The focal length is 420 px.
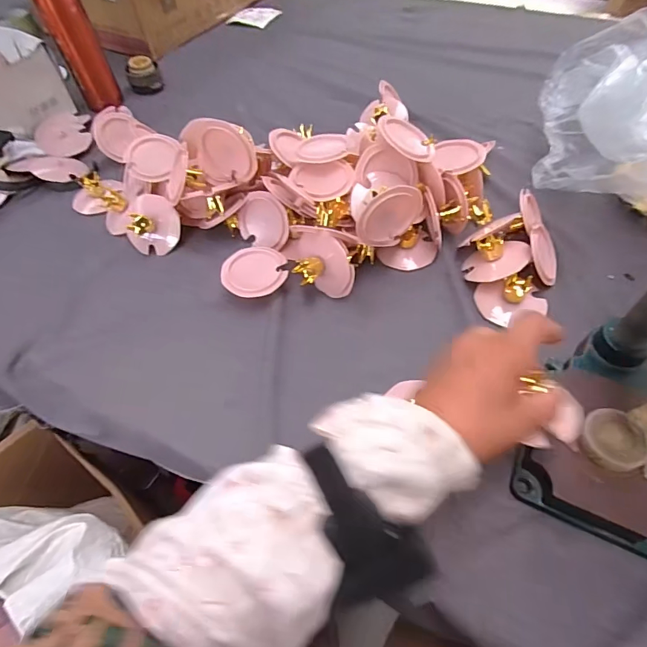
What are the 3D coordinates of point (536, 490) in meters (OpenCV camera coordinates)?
(0.181, 0.141, 0.352)

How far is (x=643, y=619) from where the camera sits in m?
0.301

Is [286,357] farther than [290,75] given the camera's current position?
No

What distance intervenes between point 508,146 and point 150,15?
2.489 feet

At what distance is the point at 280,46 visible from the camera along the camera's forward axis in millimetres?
905

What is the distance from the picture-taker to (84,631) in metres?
0.194

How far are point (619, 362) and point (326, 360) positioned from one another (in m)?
0.280

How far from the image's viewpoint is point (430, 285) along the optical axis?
19.30 inches

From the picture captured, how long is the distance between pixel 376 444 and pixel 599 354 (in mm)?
291

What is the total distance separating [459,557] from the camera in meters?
0.331

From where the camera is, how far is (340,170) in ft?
1.630

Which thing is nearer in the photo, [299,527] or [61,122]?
[299,527]

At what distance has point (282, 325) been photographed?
45.9cm

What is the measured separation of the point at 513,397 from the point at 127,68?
0.885 meters

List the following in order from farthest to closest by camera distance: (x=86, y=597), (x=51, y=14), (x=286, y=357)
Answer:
(x=51, y=14)
(x=286, y=357)
(x=86, y=597)

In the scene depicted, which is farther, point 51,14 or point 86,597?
point 51,14

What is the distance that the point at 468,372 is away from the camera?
270 mm

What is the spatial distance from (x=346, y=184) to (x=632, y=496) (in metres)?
0.402

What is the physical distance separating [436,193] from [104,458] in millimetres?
652

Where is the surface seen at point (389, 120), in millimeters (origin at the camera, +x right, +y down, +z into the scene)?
(78, -239, 490)

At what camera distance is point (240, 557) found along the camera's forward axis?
0.224 m

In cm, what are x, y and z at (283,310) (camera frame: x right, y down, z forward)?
(-4.6, -1.5, 47.4)

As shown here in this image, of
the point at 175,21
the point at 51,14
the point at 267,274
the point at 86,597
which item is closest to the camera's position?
the point at 86,597
